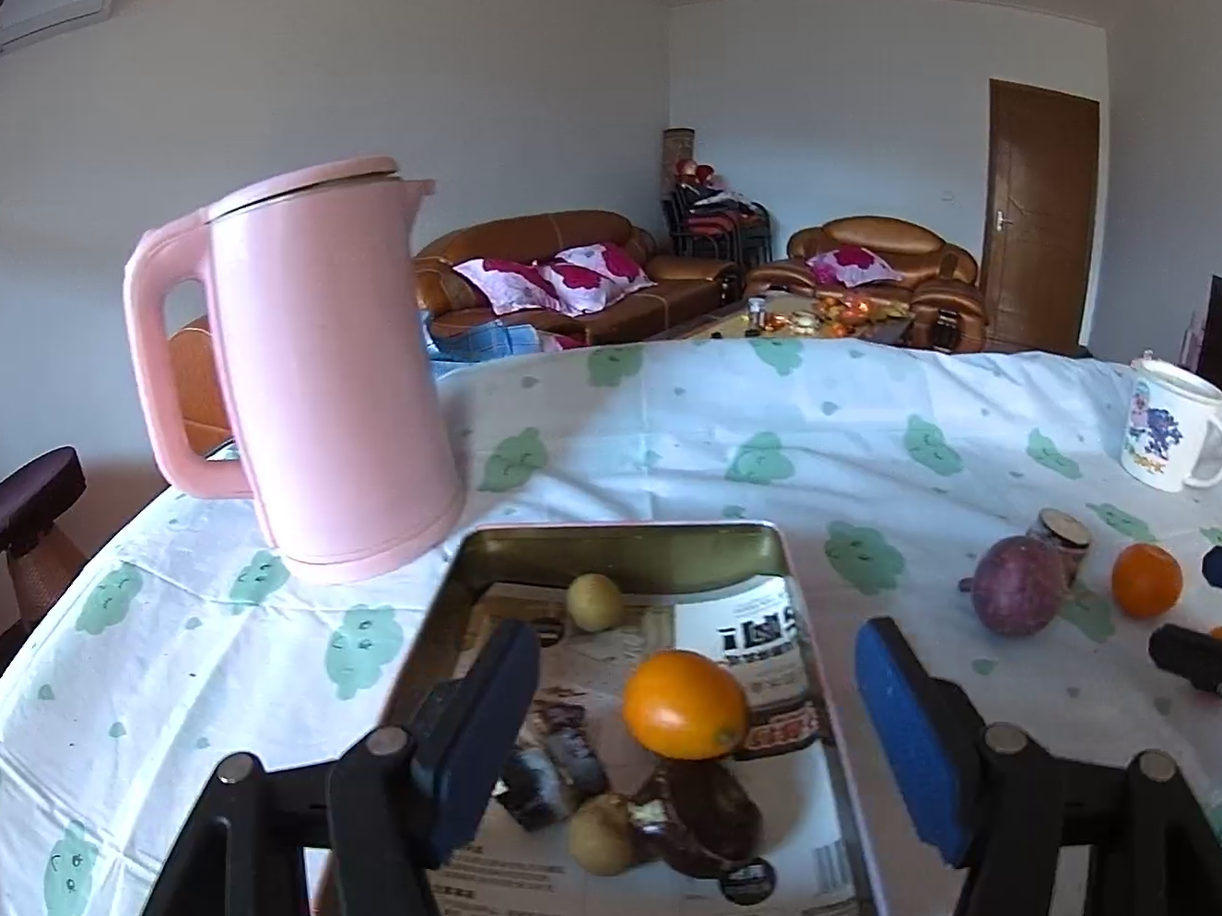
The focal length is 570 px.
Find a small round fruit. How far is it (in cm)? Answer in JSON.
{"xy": [593, 601], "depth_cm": 24.4}
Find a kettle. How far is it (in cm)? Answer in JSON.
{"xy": [334, 367], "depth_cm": 24.4}
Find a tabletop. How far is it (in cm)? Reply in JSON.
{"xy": [673, 441], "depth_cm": 40.5}
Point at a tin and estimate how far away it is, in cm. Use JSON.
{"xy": [634, 554], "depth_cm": 26.3}
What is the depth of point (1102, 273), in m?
3.194
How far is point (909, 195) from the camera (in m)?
3.614
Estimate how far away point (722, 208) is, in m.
3.832
